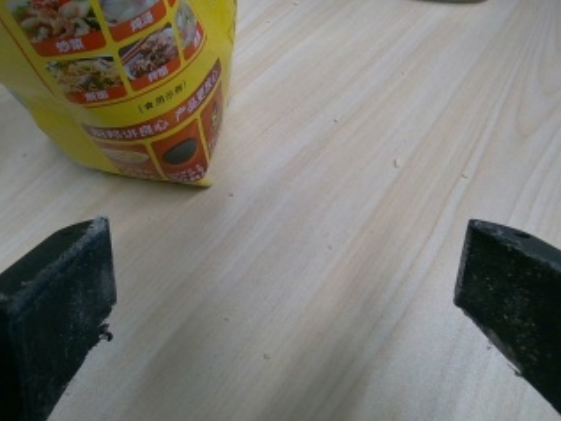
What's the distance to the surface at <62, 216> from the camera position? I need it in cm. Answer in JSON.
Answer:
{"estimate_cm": 13.6}
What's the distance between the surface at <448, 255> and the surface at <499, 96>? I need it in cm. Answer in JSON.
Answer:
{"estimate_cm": 10.4}
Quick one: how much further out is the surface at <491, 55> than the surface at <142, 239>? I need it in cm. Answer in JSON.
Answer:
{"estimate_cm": 8.5}
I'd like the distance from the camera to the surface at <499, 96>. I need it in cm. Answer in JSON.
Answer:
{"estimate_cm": 20.2}
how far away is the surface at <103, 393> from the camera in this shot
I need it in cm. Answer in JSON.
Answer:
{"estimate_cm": 10.8}
